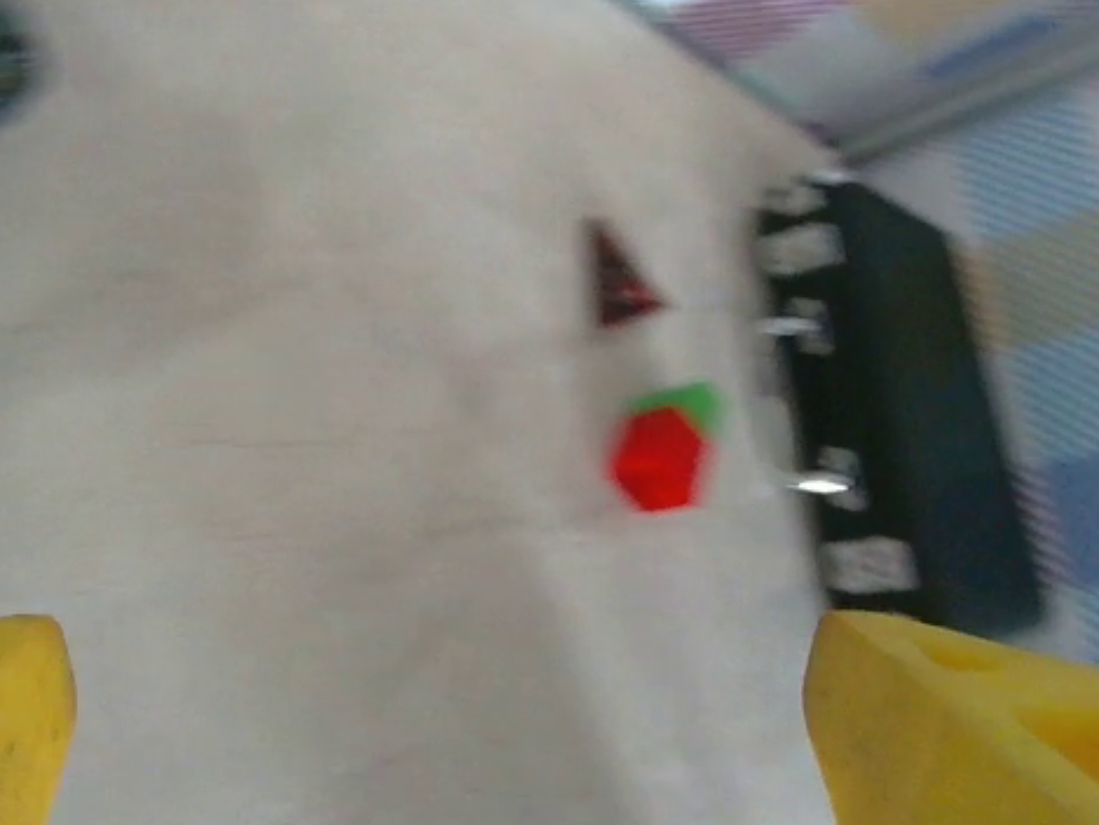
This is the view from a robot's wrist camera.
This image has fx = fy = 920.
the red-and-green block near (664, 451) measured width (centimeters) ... 4.3
